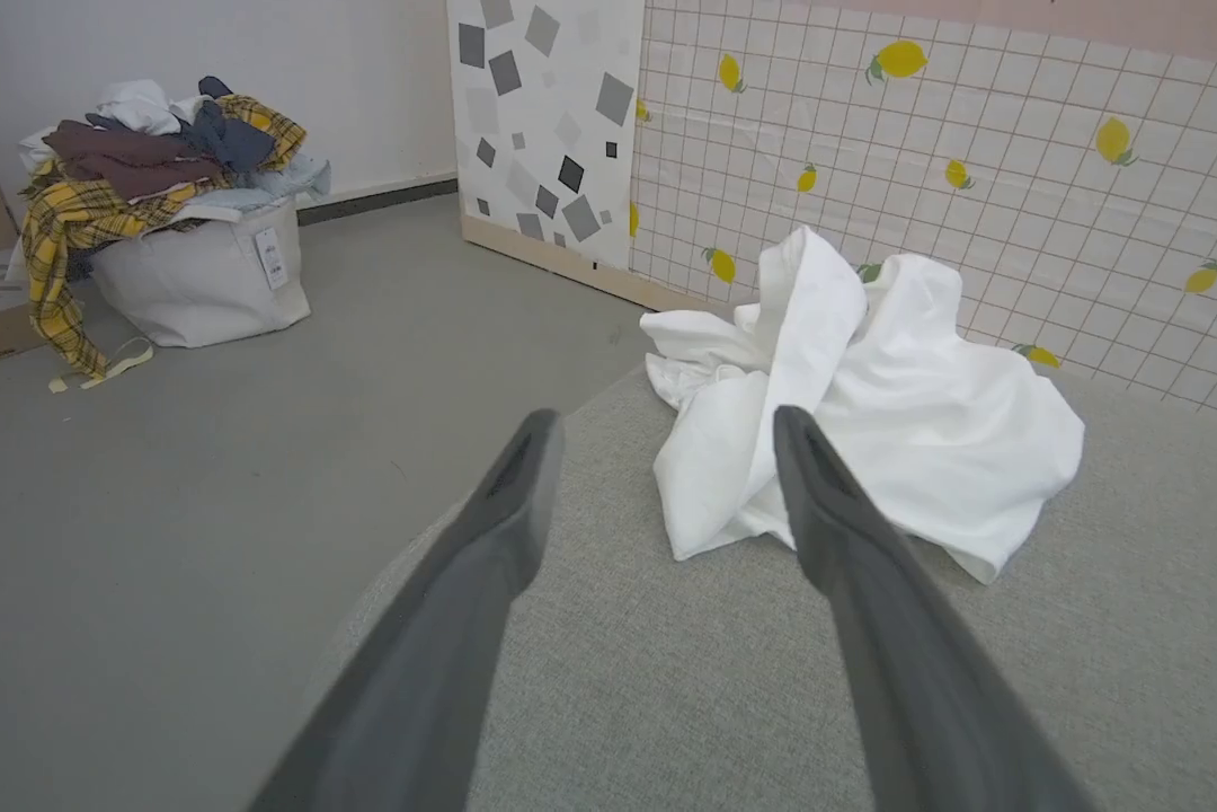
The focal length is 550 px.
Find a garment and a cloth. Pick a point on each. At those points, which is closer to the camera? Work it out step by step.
Garment: pixel (134, 103), depth ≈ 86.7 cm
Cloth: pixel (956, 432), depth ≈ 27.7 cm
Depths: 27.7 < 86.7
Closer to the camera: cloth
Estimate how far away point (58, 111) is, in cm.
109.2
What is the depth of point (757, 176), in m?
1.030
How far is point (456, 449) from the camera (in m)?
0.893
